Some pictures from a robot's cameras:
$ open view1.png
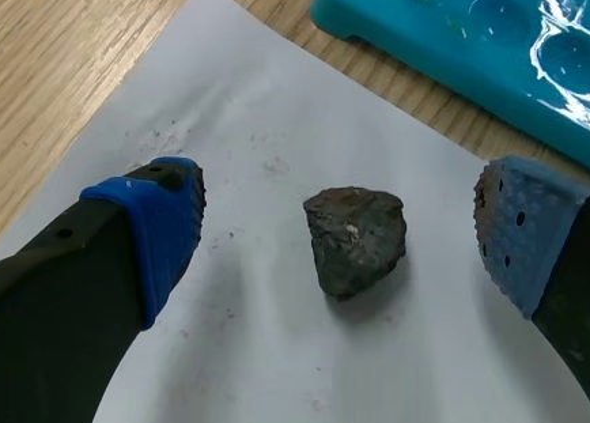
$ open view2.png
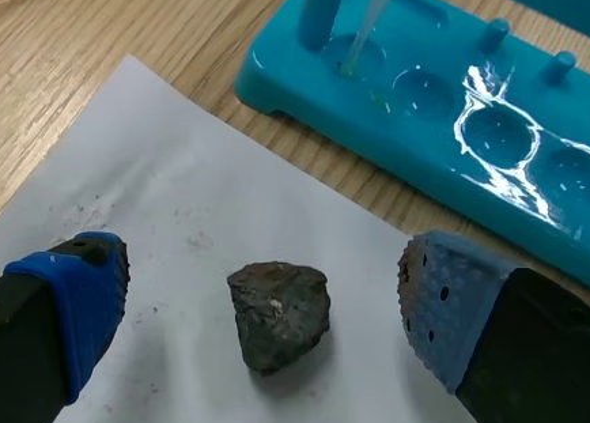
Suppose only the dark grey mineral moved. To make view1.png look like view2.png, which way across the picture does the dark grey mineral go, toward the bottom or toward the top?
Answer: Toward the bottom.
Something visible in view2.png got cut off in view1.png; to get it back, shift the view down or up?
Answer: Up.
